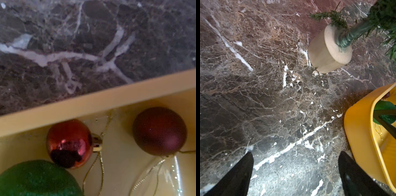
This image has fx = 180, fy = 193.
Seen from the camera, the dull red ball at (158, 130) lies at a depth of 4.6 in.
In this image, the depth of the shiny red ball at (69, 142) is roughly 3.9 in.
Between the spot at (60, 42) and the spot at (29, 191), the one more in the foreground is the spot at (29, 191).
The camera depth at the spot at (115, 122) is 5.1 in.
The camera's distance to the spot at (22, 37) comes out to 4.4 in.
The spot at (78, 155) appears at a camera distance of 4.0 in.
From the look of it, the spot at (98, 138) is 4.9 in from the camera.
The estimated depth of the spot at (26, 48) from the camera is 4.4 in.
